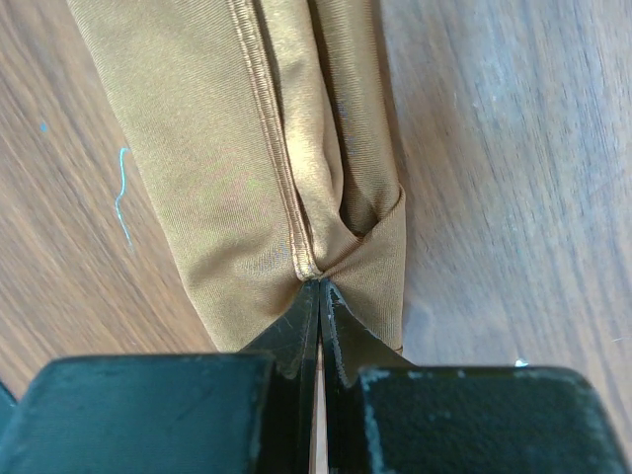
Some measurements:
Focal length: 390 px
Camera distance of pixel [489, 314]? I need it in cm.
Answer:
About 14.9 centimetres.
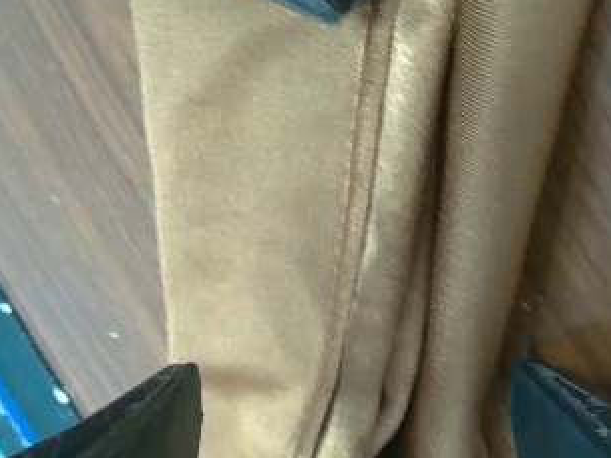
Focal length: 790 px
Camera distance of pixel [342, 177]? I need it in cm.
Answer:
About 14.5 centimetres.
